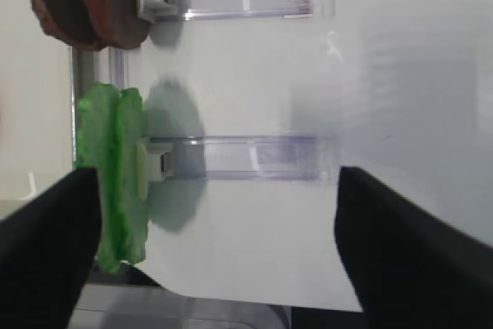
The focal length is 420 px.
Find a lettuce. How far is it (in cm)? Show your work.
Position in the image: (116, 174)
Opposite edges: (106, 85), (116, 270)
Span in the image = sqrt((116 - 106)^2 + (270 - 85)^2) = 185 px
True span: about 11.2 cm
Depth = focal length * true span / span in the image = 420 * 11.2 / 185 = 25.4 cm
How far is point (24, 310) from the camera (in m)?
0.078
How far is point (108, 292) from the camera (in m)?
0.608
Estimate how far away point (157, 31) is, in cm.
34.0
